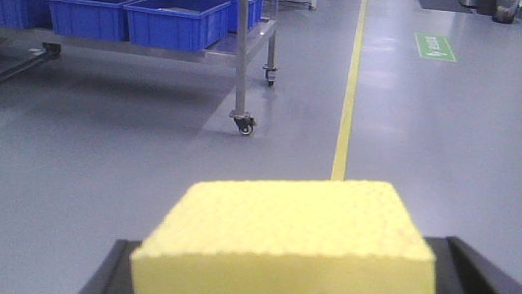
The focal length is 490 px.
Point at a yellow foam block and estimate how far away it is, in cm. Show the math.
Pixel: (286, 282)
Edges: (133, 285), (434, 285)
Apparent size = 434 - 133 = 301 px
Real size ~ 4.8 cm
Depth = focal length * real size / apparent size = 490 * 4.8 / 301 = 7.8 cm
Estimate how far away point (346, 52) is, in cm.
347.1
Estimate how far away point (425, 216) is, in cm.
177.7
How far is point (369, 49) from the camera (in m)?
3.55
